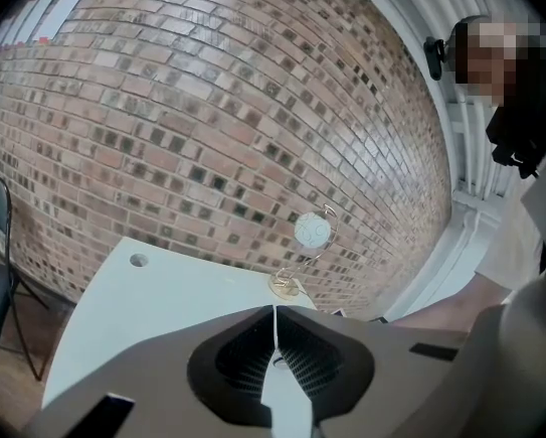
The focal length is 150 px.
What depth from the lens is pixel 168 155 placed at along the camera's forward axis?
413mm

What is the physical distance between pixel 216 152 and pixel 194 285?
434 mm

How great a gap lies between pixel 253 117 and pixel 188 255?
573 millimetres

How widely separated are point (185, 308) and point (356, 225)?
898 mm

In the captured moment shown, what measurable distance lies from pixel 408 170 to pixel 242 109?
109.0 cm

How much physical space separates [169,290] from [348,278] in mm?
1146

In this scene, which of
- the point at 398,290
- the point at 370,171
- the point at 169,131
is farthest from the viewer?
the point at 398,290

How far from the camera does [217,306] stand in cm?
40.2

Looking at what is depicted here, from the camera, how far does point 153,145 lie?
1.257ft

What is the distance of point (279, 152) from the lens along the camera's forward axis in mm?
527

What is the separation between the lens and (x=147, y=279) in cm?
33.8

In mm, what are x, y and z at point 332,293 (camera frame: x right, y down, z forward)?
(466, 581, 1058)

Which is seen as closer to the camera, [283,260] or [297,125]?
[297,125]

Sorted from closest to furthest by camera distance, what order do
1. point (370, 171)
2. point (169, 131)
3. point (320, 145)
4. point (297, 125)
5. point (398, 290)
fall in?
point (169, 131)
point (297, 125)
point (320, 145)
point (370, 171)
point (398, 290)

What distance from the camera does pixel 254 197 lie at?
22.29 inches

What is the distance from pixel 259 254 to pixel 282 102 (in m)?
0.614

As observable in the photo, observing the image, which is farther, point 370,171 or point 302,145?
point 370,171

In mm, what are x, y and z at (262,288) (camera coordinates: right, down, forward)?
(-43, 289, 591)

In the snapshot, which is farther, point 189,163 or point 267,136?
point 267,136

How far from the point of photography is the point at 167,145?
1.313ft

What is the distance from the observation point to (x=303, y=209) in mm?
657

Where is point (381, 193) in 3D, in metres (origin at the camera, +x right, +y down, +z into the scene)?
(0.653, -0.160, 0.796)

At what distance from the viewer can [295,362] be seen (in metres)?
0.071
